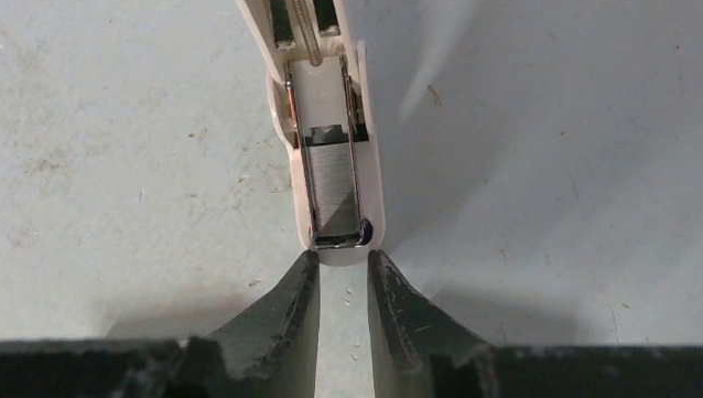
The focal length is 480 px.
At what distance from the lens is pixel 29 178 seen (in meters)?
0.162

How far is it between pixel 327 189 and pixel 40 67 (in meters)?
0.108

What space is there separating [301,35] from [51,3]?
0.102 metres

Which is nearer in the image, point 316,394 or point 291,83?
point 291,83

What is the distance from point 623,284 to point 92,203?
0.576 ft

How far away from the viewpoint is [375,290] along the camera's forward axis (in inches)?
5.10

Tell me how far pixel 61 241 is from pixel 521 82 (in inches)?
6.38

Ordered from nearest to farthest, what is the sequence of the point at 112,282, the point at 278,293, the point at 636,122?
the point at 278,293, the point at 636,122, the point at 112,282

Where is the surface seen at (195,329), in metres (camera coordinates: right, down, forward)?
(-0.054, 0.045, 0.162)

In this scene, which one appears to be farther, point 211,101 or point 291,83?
point 211,101

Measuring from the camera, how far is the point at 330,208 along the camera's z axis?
0.139 meters

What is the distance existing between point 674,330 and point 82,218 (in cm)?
19.7

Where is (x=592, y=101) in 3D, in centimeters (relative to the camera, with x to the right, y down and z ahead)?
(7.2, -2.9, 14.3)

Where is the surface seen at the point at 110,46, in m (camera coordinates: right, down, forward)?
(-0.079, -0.050, 0.154)

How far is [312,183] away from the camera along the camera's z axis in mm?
137

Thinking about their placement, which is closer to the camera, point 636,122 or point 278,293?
point 278,293

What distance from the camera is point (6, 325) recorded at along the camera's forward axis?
0.168 metres

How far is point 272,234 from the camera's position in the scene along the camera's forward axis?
0.156 metres

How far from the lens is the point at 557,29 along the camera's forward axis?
14.2 cm

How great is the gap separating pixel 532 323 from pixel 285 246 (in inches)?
3.27

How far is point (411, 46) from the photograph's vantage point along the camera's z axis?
0.479 ft

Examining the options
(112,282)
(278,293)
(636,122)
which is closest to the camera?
(278,293)

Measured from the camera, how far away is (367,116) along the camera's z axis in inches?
5.06
